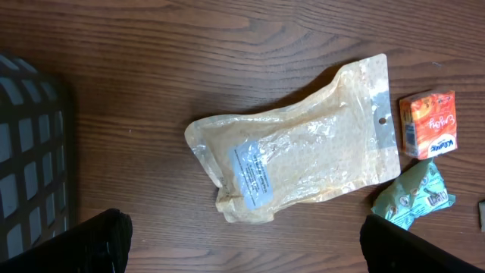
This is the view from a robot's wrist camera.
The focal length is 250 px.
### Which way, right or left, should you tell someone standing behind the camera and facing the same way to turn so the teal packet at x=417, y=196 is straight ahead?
right

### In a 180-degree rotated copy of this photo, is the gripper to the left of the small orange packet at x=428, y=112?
no

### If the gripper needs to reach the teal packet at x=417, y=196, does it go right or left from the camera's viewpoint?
right

